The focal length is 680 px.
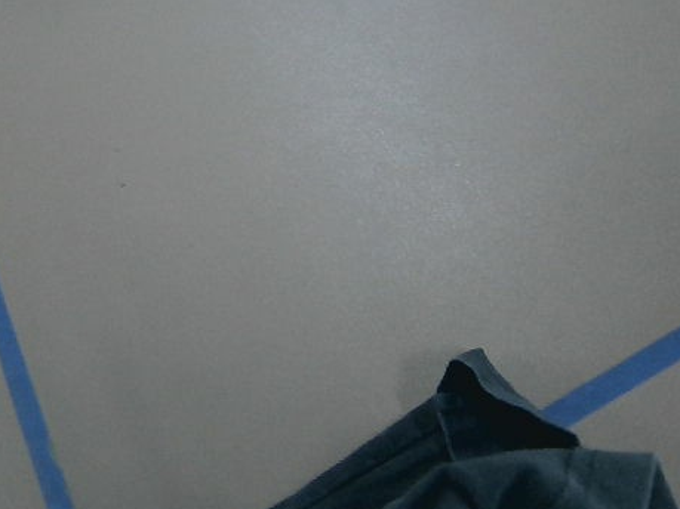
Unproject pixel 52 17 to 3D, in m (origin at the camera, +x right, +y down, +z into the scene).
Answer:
(-0.161, -0.133, 0.378)

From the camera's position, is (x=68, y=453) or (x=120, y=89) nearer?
(x=68, y=453)

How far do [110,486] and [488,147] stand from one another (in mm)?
208

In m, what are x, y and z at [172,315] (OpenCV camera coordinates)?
(-0.071, 0.026, 0.290)

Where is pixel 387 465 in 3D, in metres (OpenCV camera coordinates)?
(0.017, 0.076, 0.250)

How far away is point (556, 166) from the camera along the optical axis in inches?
11.47

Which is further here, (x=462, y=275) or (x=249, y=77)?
(x=249, y=77)

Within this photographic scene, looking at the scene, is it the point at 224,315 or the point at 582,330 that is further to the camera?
the point at 224,315

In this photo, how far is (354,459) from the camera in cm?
25.2

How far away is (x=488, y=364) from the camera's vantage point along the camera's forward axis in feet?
0.85

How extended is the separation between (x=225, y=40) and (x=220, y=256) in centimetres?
12.3

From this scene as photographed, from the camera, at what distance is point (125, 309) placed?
0.966 feet

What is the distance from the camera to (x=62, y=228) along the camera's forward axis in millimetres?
317

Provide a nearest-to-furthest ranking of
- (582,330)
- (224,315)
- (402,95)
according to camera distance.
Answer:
1. (582,330)
2. (224,315)
3. (402,95)

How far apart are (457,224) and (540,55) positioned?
0.10 meters

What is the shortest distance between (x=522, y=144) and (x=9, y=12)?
0.29 m

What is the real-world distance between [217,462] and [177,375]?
0.04 m

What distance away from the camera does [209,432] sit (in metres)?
0.27

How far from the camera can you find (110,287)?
30.0 centimetres

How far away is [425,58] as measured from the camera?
1.069 ft

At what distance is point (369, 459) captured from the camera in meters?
0.25

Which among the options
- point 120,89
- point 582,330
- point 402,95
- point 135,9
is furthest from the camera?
point 135,9

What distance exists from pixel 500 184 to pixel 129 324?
0.17 m
